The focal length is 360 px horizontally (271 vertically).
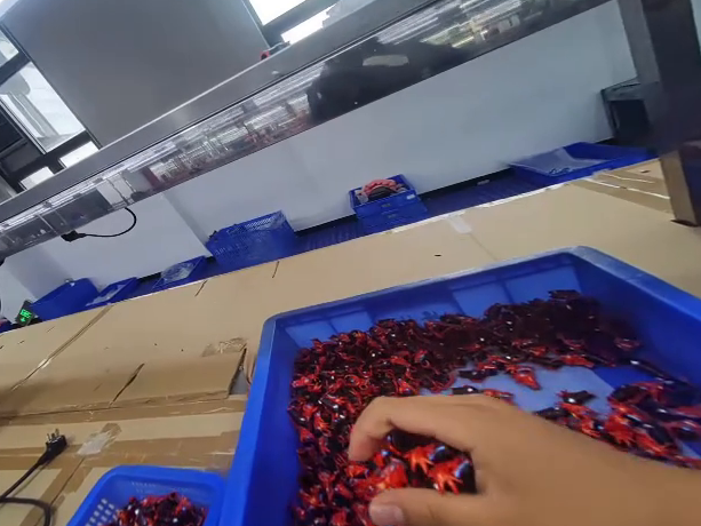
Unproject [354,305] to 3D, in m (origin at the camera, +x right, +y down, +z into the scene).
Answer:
(0.002, 0.084, 0.575)

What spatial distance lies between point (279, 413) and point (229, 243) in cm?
273.8

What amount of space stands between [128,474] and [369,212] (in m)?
2.457

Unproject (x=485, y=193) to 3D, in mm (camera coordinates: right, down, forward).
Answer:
(1065, -794, 3578)

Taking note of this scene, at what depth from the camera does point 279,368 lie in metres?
0.507

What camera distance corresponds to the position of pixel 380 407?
0.793 feet

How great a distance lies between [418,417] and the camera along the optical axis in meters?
0.233

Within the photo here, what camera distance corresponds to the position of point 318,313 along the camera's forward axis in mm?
588

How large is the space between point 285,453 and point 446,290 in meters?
0.337

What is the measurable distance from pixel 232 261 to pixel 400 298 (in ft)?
8.224

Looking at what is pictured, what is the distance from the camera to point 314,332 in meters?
0.604

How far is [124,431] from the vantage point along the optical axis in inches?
22.55

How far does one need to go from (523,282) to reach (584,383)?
155mm

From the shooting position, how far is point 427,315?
59.7cm

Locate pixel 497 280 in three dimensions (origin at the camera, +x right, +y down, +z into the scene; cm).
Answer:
(17.7, 2.7, 56.4)

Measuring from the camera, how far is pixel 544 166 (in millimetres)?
3499

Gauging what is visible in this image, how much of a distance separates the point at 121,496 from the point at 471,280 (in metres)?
0.567

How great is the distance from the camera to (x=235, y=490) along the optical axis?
32.3 cm
